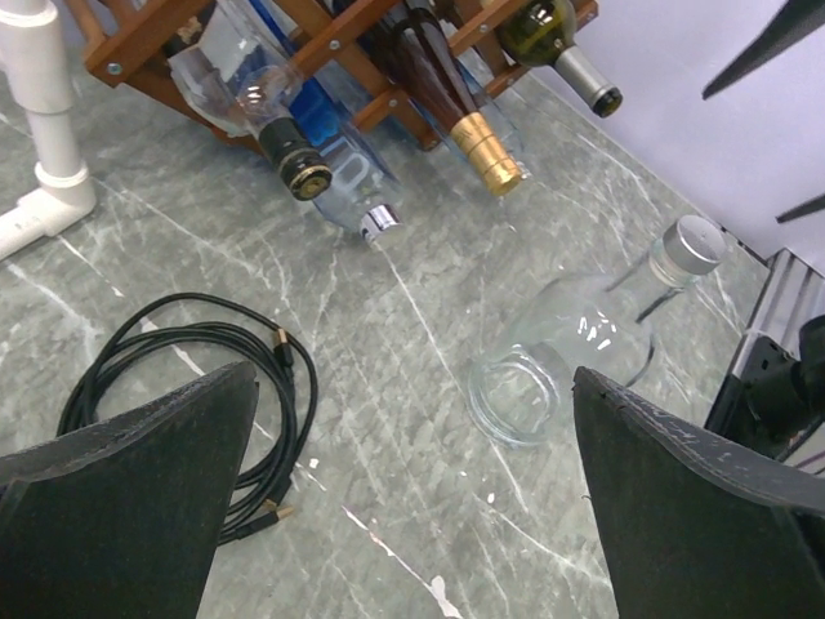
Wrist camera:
Question: What advance is still needed to bring the fingertips level with the wine rack at (124, 57)?
[1] 49 centimetres [2] 99 centimetres [3] 25 centimetres
Answer: [3] 25 centimetres

Question: The wine rack at (124, 57) sits on which side of the fingers, left or right?
[1] right [2] left
Answer: [2] left

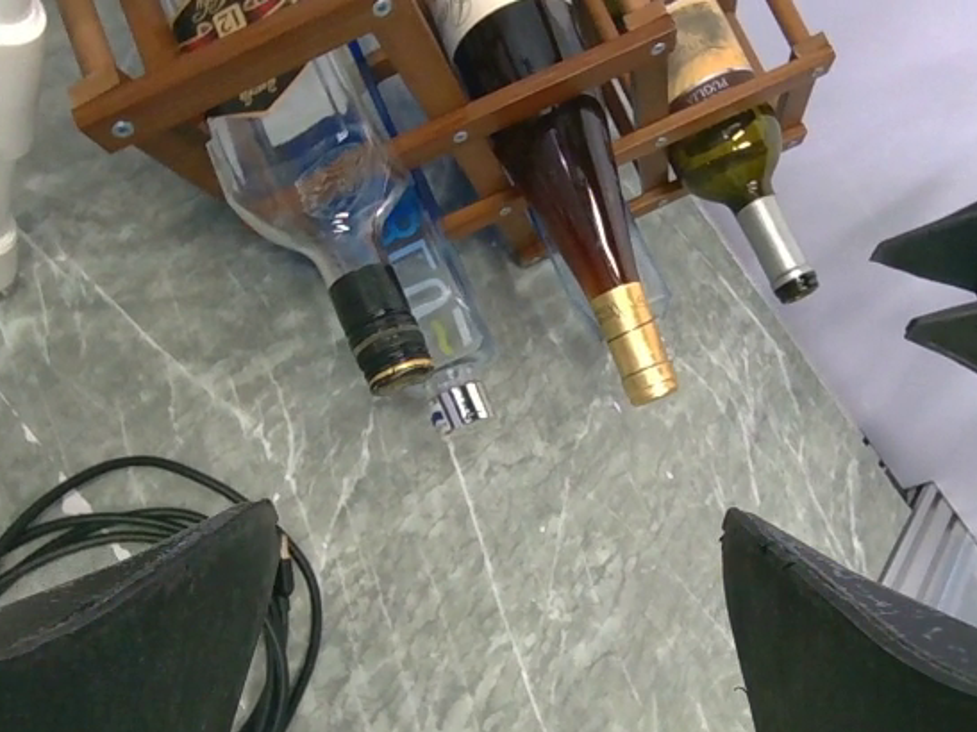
Question: What advance is still needed to bring the fingertips level with the wine bottle at (506, 36)?
[1] 163 centimetres [2] 34 centimetres [3] 15 centimetres [4] 74 centimetres
Answer: [2] 34 centimetres

Question: The wine rack at (143, 108) sits on which side of the fingers, left or right?
[1] left [2] right
Answer: [1] left

